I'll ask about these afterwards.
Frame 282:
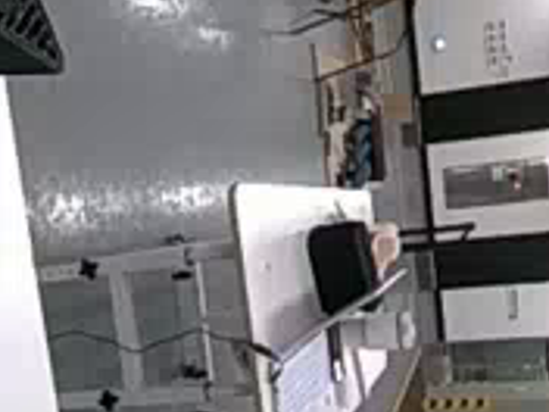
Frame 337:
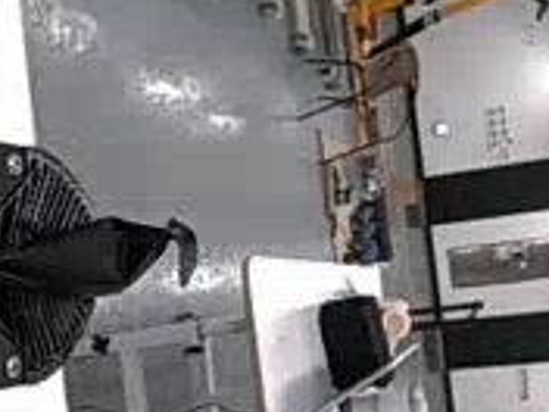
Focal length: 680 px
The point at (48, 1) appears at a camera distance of 7.1 feet.
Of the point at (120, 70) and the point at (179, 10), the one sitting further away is the point at (179, 10).
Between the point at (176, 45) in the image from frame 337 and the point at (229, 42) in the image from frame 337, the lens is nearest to the point at (176, 45) in the image from frame 337.
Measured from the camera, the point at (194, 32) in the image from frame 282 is 9.8 feet away.
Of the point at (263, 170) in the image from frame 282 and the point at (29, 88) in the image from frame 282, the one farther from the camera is the point at (263, 170) in the image from frame 282.
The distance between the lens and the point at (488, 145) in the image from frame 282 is 25.8 feet.
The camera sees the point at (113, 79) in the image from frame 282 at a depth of 7.7 feet.
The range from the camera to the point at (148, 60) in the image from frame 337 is 8.8 feet.
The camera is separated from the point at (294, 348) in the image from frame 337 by 4.4 feet.
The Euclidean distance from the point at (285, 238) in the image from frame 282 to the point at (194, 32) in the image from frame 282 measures 6.0 feet.
